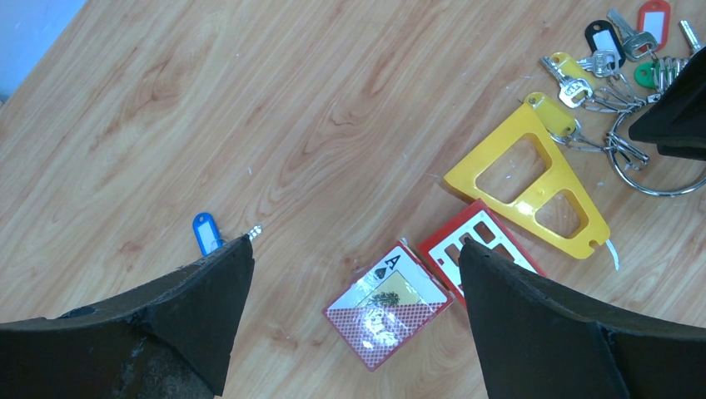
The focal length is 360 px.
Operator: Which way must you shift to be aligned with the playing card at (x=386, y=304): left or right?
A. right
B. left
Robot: A
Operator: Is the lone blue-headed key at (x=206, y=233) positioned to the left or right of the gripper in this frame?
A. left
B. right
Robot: A
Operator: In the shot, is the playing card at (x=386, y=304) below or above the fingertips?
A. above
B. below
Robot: B
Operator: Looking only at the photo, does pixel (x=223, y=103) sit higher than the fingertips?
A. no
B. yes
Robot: B
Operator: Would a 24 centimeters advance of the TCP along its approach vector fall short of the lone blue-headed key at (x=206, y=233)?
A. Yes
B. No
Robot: B
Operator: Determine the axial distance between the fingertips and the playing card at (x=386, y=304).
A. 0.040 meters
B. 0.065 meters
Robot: A
